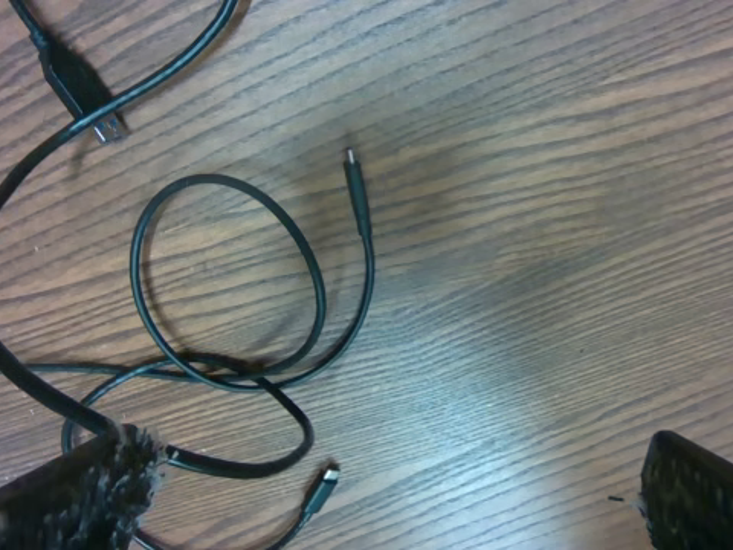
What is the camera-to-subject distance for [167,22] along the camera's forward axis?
8.42 inches

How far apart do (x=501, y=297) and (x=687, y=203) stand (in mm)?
99

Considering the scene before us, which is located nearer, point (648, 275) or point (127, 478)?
point (127, 478)

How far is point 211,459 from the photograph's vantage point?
0.916 feet

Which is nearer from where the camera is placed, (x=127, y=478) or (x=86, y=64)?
(x=127, y=478)

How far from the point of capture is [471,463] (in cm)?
27.5

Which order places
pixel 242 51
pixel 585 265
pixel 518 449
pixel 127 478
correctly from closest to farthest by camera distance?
pixel 127 478
pixel 242 51
pixel 585 265
pixel 518 449

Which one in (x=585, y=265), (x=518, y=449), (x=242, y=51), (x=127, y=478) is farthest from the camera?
(x=518, y=449)

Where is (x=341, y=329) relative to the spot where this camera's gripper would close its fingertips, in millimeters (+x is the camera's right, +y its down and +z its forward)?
(-19, -7, 158)

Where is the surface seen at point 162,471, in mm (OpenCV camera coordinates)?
(-113, 109, 284)

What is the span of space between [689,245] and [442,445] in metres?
0.17

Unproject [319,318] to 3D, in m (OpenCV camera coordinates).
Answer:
(-0.020, 0.019, 0.219)

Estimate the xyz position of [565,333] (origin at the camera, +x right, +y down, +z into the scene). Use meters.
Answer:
(0.103, 0.030, 0.249)

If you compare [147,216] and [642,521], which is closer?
[147,216]

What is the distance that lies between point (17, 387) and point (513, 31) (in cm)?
30.1

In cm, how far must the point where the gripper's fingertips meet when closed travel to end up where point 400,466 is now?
19.7

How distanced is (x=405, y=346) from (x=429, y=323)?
0.02 meters

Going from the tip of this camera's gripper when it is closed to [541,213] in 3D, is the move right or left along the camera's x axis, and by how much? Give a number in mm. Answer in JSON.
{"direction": "right", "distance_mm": 76}

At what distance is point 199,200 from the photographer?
0.24 m

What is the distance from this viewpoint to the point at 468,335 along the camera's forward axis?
0.824ft

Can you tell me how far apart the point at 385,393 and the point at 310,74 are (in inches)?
6.34

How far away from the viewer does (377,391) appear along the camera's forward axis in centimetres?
26.4

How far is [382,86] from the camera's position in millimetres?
217

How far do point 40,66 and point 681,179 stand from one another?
292 millimetres

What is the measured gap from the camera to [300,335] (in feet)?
0.84

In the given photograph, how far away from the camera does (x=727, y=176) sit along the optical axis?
22.1 centimetres

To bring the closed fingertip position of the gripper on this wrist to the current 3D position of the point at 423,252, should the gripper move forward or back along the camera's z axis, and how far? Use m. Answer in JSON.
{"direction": "forward", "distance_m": 0.144}
